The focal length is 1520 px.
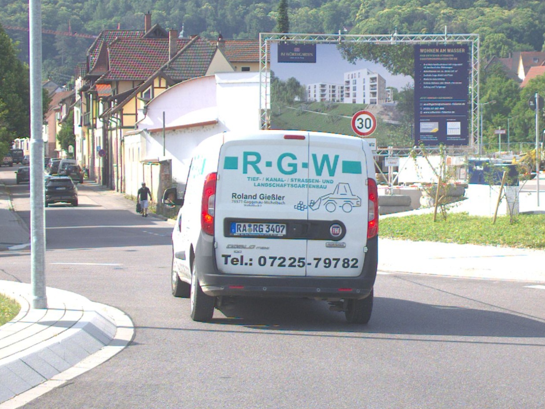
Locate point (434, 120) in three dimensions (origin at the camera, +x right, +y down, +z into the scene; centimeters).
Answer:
(482, -248, 4511)

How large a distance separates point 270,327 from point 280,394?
4.08 m

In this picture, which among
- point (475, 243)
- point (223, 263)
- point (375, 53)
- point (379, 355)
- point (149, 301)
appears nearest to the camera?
point (379, 355)

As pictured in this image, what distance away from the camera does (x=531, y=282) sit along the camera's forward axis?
823 inches

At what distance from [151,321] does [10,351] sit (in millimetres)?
3717

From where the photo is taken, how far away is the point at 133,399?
9.74m

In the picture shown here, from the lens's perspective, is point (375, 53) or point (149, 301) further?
point (375, 53)

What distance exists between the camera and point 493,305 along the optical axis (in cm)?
1762

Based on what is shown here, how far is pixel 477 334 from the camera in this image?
14.2 m

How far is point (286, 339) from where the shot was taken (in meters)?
13.4

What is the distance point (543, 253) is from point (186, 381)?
1473 centimetres

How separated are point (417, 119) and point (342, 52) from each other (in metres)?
3.01

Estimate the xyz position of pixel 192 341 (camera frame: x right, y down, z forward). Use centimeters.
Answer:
(-69, 117, 1307)

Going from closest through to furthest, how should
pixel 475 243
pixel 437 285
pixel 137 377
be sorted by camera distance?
1. pixel 137 377
2. pixel 437 285
3. pixel 475 243

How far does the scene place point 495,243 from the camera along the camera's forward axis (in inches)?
1025

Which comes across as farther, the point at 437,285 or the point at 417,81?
the point at 417,81

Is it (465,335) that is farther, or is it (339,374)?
(465,335)

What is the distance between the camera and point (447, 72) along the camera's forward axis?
148 feet

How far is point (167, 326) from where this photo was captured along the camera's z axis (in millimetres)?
14166

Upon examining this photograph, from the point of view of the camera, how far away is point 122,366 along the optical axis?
11171mm

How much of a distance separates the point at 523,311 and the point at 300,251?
421cm

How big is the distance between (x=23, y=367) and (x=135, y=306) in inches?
234

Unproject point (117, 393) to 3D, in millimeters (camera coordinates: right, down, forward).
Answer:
(-1005, 1217, 9899)
